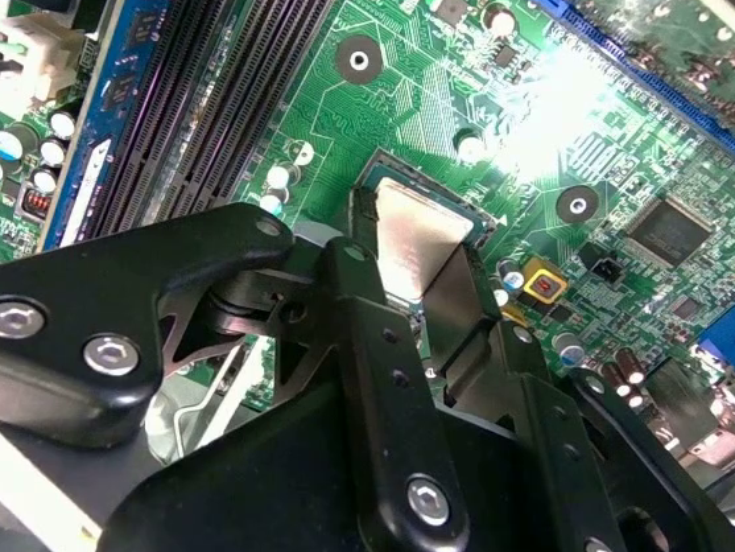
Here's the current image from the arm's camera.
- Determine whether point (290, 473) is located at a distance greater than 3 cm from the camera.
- yes
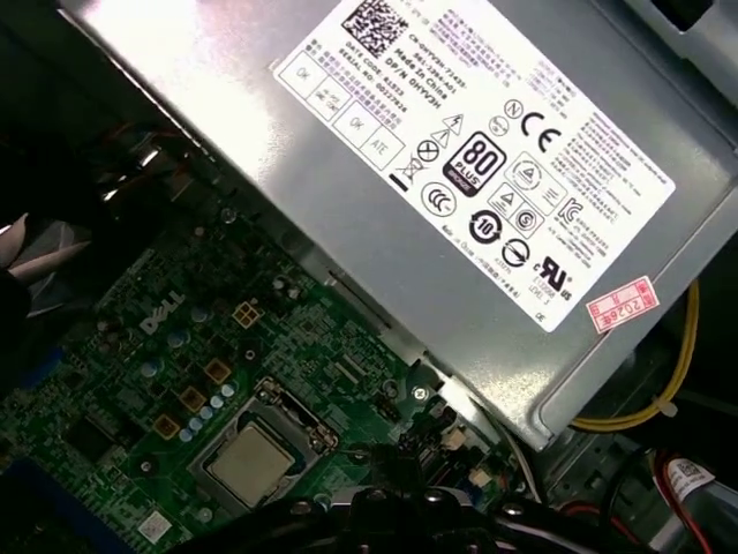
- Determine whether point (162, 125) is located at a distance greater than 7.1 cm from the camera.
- yes
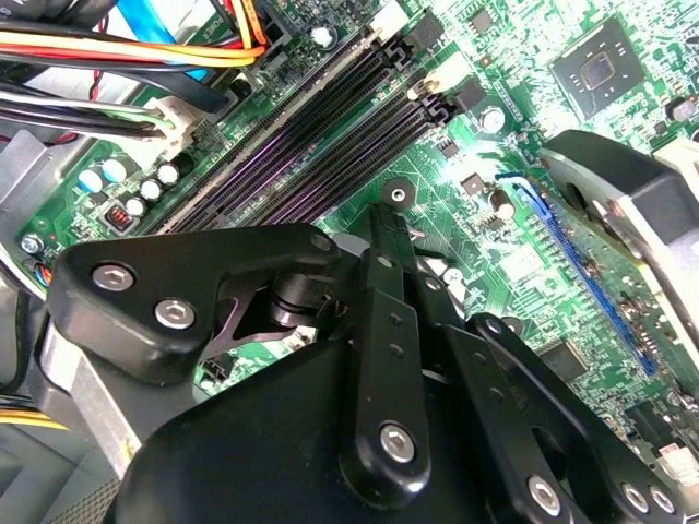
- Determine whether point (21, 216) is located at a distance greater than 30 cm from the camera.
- no
